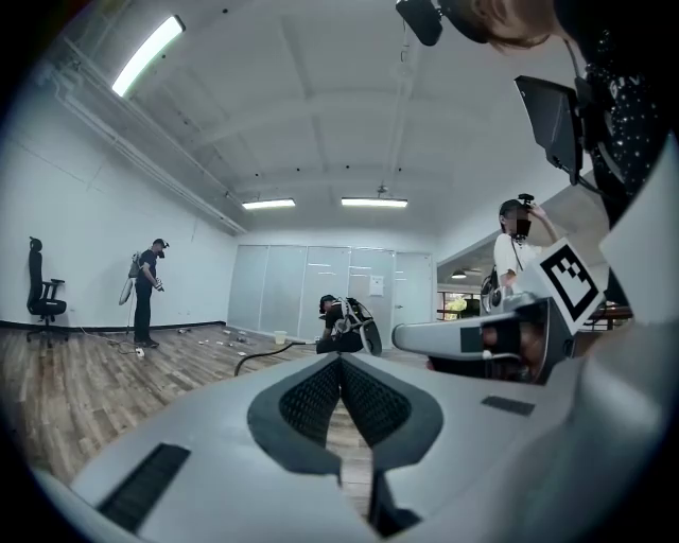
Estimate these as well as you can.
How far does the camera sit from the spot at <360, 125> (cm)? 219.3 centimetres.
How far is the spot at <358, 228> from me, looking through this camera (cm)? 415.0 centimetres.
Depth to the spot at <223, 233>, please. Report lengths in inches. 160.0 inches.
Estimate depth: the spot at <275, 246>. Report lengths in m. 4.321 metres.
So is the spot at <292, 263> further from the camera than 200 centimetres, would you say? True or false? True.
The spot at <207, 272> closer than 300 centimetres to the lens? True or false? False.
